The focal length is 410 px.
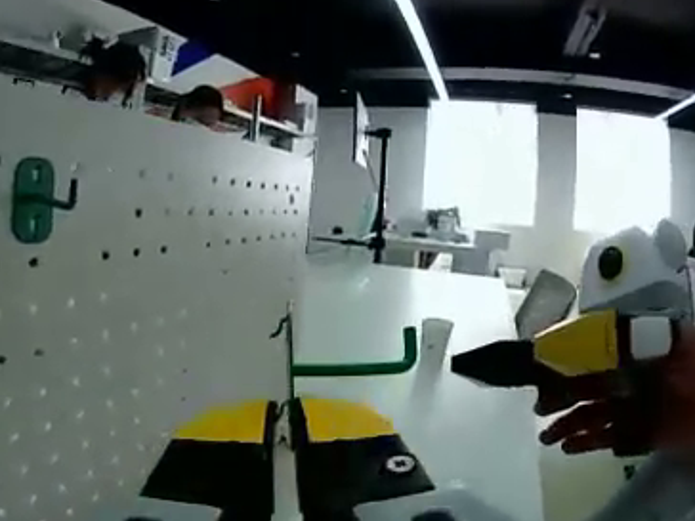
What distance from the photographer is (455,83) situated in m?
5.134

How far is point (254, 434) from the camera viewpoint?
8.8cm

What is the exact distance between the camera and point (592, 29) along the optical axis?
10.490 feet

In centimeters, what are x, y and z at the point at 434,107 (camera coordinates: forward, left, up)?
(533.0, -128.2, 209.5)

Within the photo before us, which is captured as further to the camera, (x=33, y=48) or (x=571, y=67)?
(x=571, y=67)

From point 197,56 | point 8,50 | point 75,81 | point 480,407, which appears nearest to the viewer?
point 480,407

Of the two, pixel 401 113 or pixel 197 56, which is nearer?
pixel 197 56

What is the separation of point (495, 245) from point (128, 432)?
11.233ft

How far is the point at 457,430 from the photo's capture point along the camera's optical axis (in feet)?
1.869

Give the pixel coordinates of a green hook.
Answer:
(356, 369)

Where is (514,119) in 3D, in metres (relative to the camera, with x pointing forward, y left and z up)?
(5.107, -2.421, 1.875)

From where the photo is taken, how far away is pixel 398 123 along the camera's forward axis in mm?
5482

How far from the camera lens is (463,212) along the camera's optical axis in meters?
5.366

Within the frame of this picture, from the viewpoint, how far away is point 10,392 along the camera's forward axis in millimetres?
152

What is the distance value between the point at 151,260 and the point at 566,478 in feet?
6.941

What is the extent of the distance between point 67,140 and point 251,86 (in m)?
4.661

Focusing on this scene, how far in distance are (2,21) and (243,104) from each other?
9.556 feet

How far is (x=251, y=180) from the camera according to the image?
1.155ft
